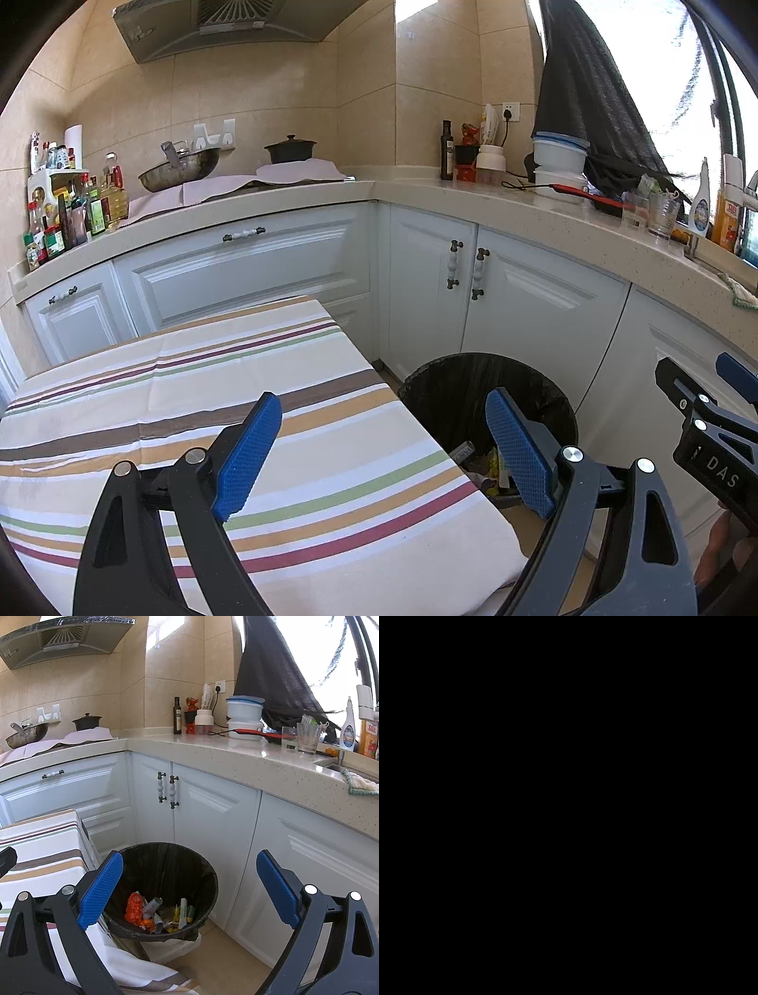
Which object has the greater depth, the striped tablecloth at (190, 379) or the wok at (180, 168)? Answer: the wok
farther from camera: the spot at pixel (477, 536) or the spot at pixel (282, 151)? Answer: the spot at pixel (282, 151)
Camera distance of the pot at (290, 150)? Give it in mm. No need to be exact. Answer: 874 millimetres
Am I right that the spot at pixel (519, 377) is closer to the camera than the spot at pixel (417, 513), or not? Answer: nope
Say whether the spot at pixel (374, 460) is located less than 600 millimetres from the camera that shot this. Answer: yep
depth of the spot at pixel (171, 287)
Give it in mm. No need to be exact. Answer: 638 millimetres
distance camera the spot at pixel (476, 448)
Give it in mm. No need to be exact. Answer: 507 millimetres
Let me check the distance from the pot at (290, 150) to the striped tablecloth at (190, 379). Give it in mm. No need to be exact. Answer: 883 millimetres
